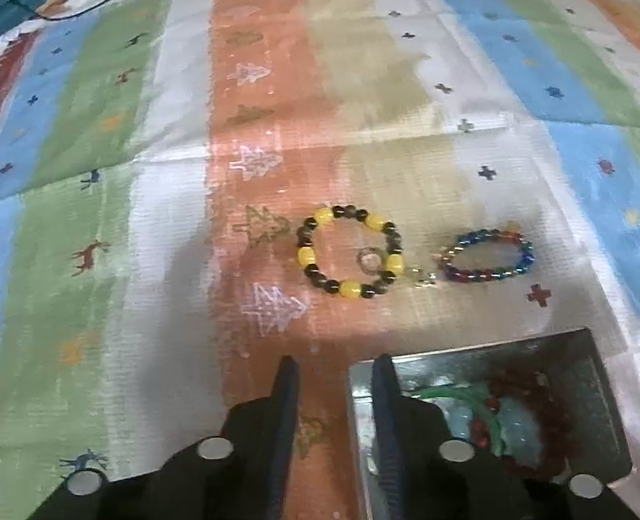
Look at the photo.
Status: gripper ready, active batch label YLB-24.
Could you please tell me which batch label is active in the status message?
The active batch label is YLB-24.
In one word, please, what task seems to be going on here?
Sorting
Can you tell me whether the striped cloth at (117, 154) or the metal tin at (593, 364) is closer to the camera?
the metal tin
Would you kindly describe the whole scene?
Two beaded bracelets lie on a striped, colourful cloth printed with small stars and other shapes. Near the bottom right is a metal tray holding green and dark reddish items. Two black gripper fingers reach in from the bottom edge.
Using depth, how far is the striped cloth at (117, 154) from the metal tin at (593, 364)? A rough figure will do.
approximately 40 centimetres
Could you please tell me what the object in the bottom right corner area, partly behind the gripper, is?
A metal tray
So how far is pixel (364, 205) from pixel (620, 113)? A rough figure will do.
approximately 35 centimetres
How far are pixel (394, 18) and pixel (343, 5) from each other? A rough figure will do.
approximately 7 centimetres
